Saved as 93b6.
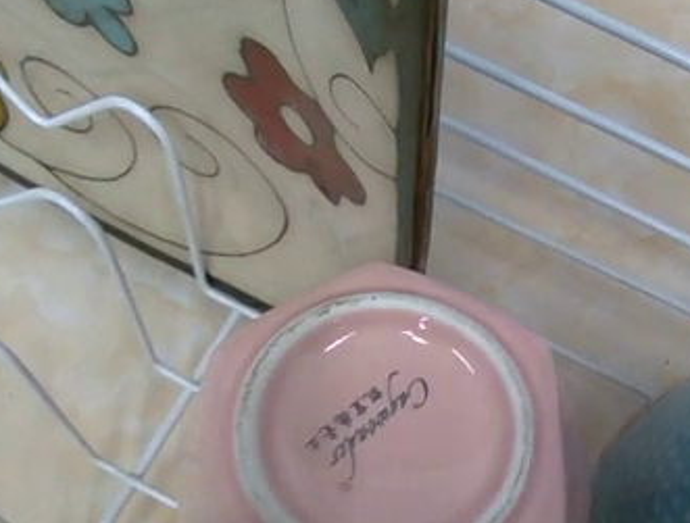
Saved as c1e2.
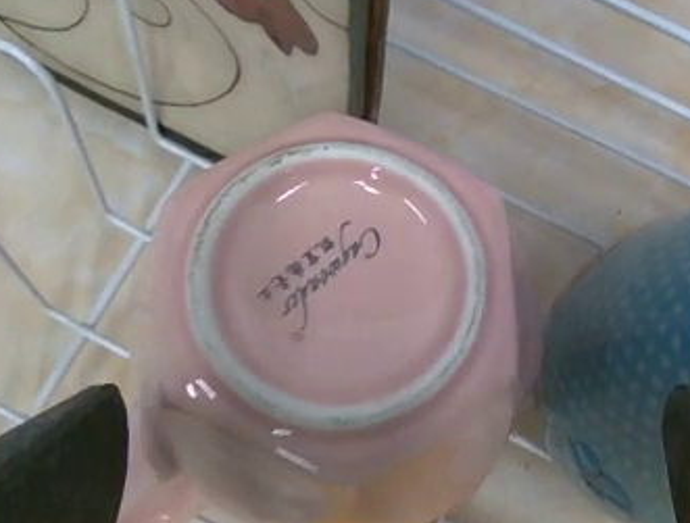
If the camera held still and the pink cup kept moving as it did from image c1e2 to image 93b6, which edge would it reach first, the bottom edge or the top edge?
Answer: the bottom edge
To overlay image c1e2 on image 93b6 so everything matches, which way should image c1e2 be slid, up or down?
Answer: down
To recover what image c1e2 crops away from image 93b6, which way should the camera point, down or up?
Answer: up
